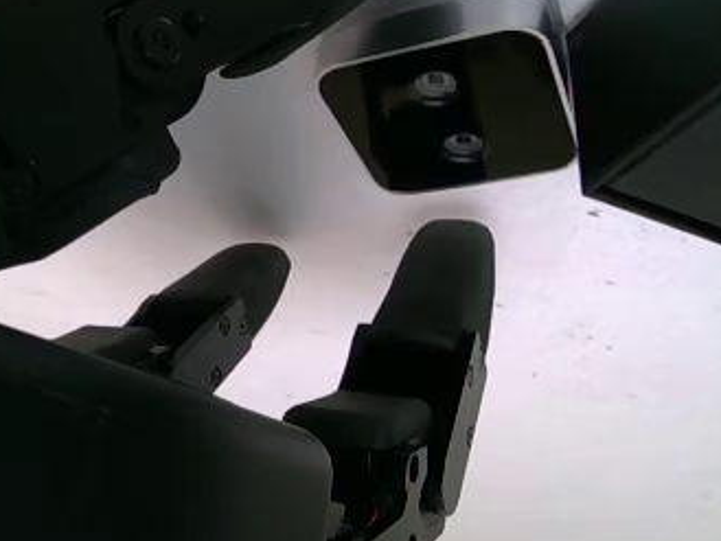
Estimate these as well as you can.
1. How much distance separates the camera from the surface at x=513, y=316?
About 27.0 centimetres.
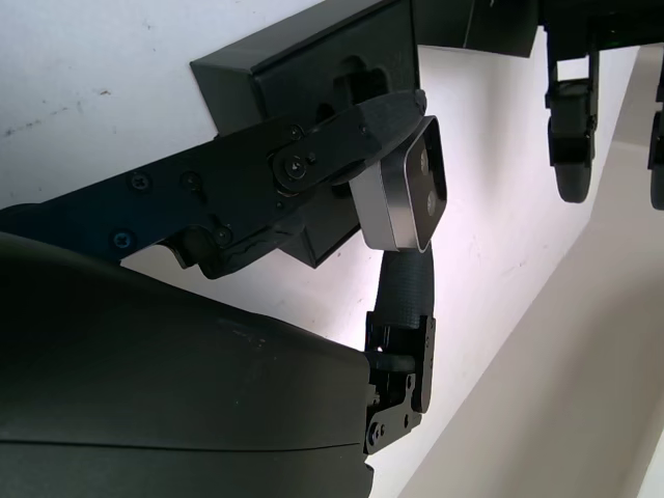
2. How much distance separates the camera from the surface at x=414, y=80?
About 18.0 centimetres.
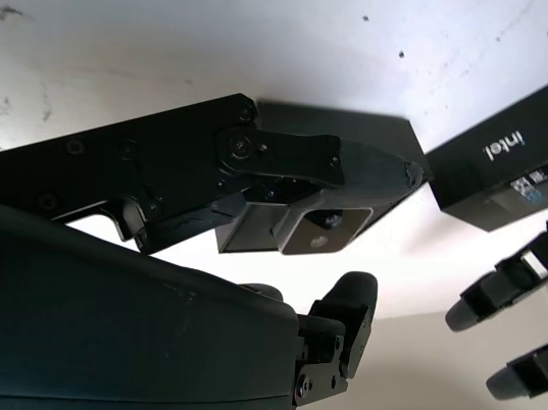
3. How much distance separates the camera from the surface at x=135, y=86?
About 15.7 centimetres.
